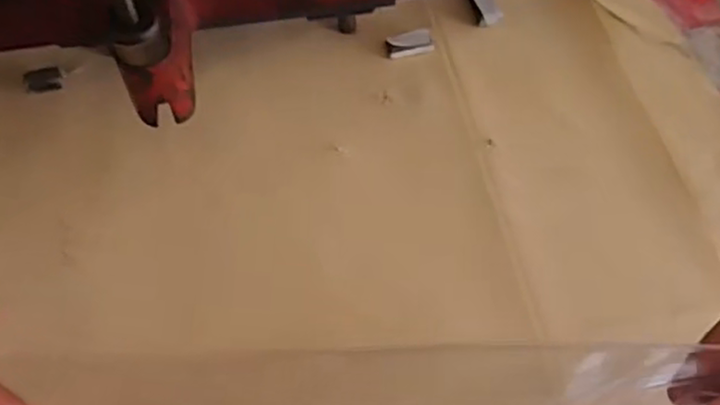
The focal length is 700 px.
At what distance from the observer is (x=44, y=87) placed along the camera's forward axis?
40.4cm

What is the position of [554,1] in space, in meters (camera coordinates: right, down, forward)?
(0.120, -0.125, 0.425)

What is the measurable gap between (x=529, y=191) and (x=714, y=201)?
0.309ft

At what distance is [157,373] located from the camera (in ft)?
1.014

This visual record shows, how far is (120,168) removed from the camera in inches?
14.55

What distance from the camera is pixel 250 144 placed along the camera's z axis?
375 mm

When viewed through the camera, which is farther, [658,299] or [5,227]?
[5,227]

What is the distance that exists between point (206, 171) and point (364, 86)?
0.099 meters

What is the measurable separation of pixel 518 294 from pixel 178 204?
17.2 centimetres

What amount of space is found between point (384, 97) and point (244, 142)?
0.081 metres

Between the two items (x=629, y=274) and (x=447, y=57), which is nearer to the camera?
(x=629, y=274)

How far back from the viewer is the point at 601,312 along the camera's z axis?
1.025 feet

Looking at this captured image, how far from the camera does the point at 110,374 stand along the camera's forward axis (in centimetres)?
30.3

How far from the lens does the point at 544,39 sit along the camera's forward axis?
40.8 cm

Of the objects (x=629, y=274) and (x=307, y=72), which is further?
(x=307, y=72)

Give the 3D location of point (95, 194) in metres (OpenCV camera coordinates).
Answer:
(-0.131, -0.004, 0.363)

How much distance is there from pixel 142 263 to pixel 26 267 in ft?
0.167

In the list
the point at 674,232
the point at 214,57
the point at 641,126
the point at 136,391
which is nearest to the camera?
the point at 136,391

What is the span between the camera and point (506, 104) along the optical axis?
0.384m

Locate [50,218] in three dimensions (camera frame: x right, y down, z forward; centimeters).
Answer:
(-14.9, 0.8, 35.5)

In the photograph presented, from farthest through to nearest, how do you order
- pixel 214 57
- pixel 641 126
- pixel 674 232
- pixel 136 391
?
pixel 214 57 > pixel 641 126 > pixel 674 232 > pixel 136 391

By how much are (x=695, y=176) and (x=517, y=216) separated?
9.8cm

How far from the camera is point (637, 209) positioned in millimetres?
342
